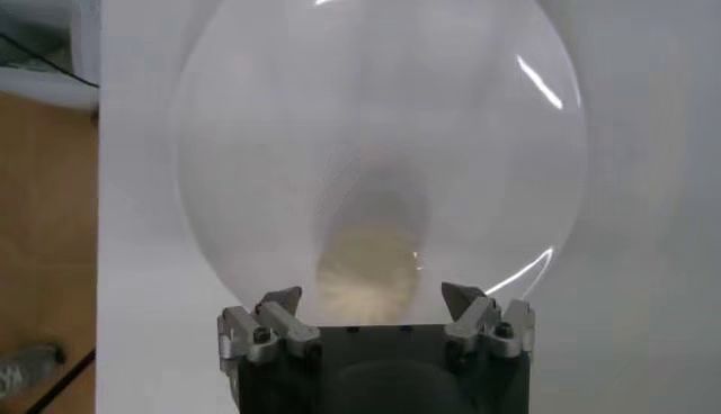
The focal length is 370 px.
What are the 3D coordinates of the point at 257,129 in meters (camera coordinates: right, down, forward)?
(-0.082, -0.065, 0.288)

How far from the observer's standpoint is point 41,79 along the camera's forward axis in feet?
2.537

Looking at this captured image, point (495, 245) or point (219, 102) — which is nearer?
point (219, 102)

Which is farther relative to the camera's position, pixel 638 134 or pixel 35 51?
pixel 35 51

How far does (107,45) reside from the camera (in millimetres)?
280

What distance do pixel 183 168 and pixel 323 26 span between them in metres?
0.150

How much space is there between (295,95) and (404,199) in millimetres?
121

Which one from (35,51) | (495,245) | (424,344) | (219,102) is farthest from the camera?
(35,51)

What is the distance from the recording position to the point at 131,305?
298mm

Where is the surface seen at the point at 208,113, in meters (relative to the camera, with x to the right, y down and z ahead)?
(-0.114, -0.074, 0.273)

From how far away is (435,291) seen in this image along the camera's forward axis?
31.7 cm

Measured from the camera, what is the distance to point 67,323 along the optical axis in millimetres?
1065

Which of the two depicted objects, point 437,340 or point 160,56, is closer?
point 437,340

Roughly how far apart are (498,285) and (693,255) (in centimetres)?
19.7

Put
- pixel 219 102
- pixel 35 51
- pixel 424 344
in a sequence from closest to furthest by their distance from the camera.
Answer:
pixel 424 344 → pixel 219 102 → pixel 35 51

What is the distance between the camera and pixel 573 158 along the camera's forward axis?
30.3cm

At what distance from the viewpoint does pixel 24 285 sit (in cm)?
104.3

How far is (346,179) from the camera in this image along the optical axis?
0.305 metres

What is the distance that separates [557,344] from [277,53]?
0.341 meters

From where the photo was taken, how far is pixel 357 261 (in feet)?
1.005

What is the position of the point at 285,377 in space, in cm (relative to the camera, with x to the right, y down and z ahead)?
(-2.8, 6.0, 13.6)

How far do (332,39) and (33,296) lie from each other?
1.251 meters

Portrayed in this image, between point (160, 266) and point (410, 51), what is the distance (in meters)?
0.264
